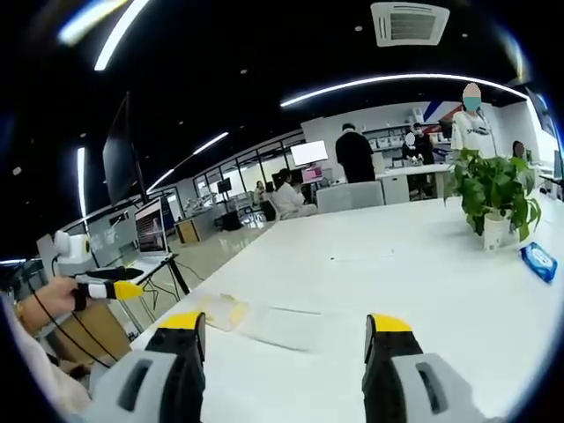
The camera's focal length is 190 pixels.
depth offset the surface at x=407, y=239 relative to the surface at x=286, y=339: 232 mm
depth of the surface at x=402, y=177: 2173 mm
the surface at x=149, y=158 z distance from camera: 3227 mm
est. distance the surface at x=398, y=233 to the surface at x=402, y=177: 2106 mm
farther target (the surface at x=417, y=106, the surface at x=398, y=233): The surface at x=417, y=106
the surface at x=315, y=282 / the surface at x=417, y=106 distance: 4732 mm
lens-to-surface at x=315, y=282 distance: 505 mm
